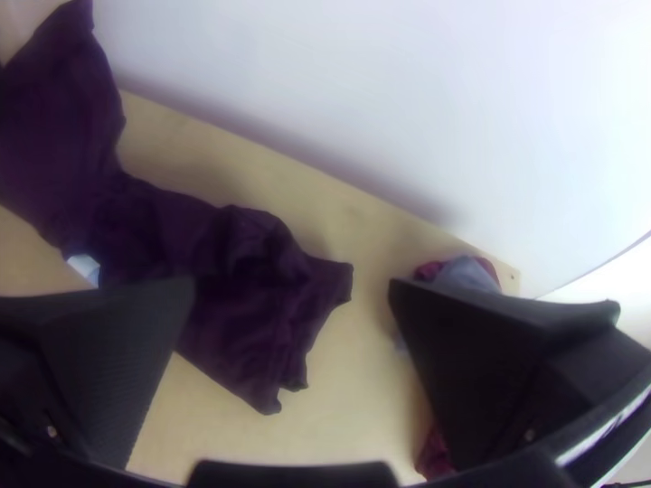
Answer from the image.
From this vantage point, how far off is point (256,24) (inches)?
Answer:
14.4
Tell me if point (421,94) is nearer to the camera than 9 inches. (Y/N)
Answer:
N
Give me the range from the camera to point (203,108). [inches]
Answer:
21.7
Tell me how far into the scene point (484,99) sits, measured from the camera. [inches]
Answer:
14.2
